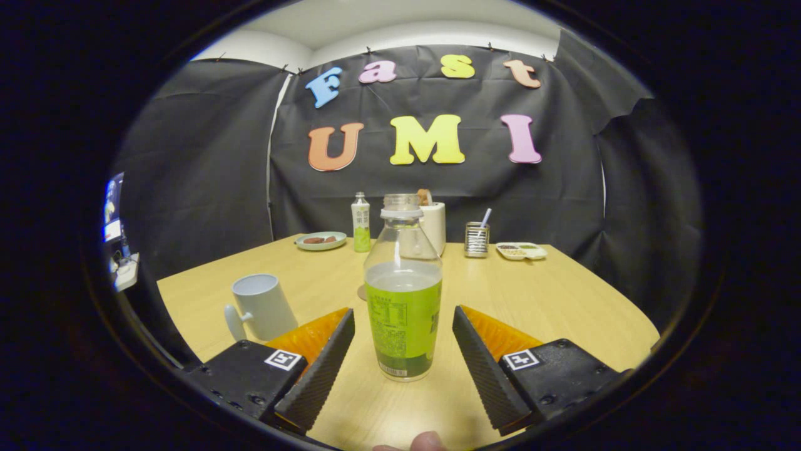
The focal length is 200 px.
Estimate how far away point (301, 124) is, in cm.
87.9
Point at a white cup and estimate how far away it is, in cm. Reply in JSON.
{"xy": [268, 317], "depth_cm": 19.3}
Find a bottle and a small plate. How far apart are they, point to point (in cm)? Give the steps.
Bottle: at (402, 264), depth ≈ 14.0 cm
Small plate: at (323, 246), depth ≈ 67.8 cm
Gap across the image ≈ 29.5 cm
Depth gap = 67.8 - 14.0 = 53.8 cm
Straight-line distance = √(gap across the image² + depth gap²) = √(29.5² + 53.8²) = 61.4 cm
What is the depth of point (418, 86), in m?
0.757
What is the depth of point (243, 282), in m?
0.213
